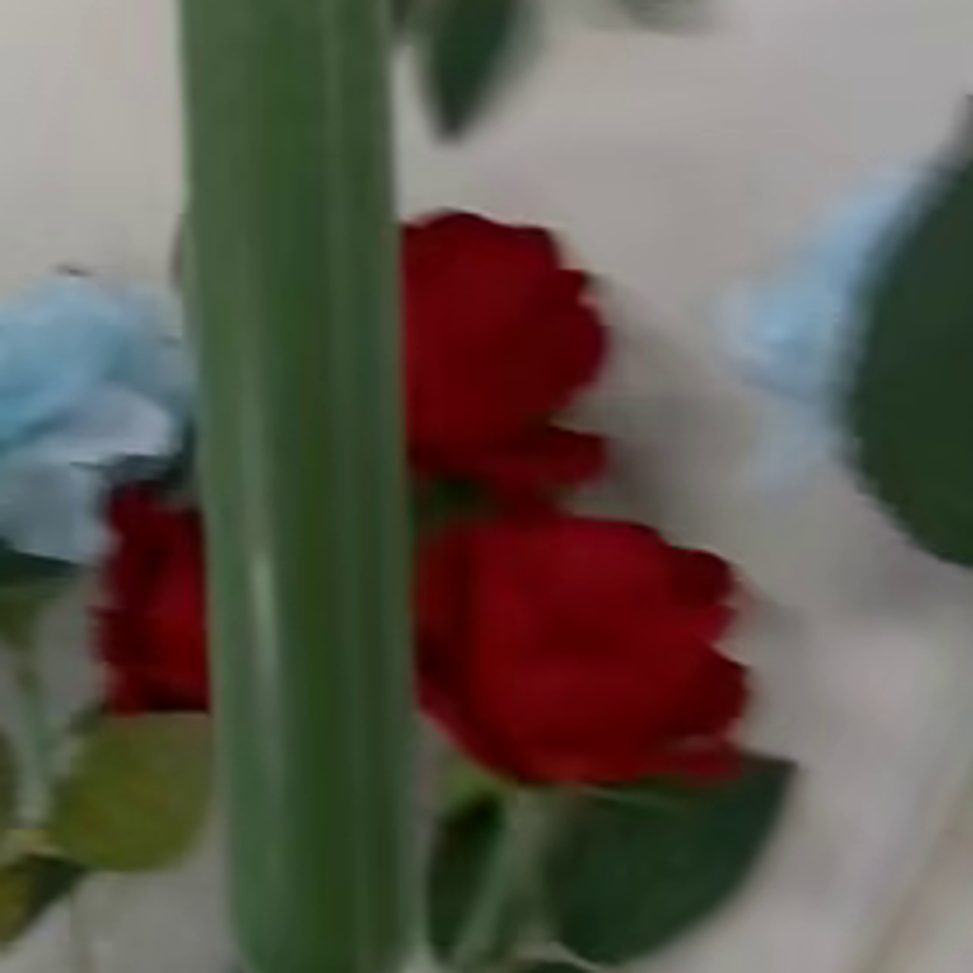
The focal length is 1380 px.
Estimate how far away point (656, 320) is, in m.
0.385
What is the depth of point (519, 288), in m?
0.343
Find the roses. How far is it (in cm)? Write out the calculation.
Pixel: (579, 645)
Endpoints: (582, 516), (582, 785)
Size in the image = 785 - 516 = 269 px
Actual size ≈ 6.1 cm
Depth = focal length · actual size / size in the image = 1380 · 6.1 / 269 = 31.3 cm
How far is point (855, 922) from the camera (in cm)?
33.6
